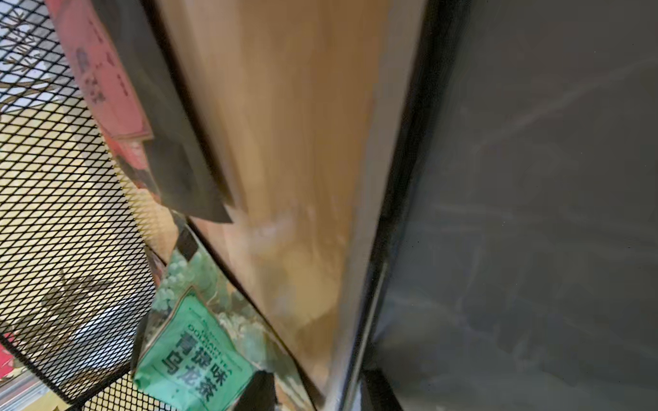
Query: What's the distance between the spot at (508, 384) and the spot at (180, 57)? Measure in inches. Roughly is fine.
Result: About 4 in apart.
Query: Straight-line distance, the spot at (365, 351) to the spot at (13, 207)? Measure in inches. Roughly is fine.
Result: Roughly 19 in.
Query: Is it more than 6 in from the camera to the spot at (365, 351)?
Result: no
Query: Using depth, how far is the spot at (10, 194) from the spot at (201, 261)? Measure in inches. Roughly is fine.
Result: My estimate is 16 in.
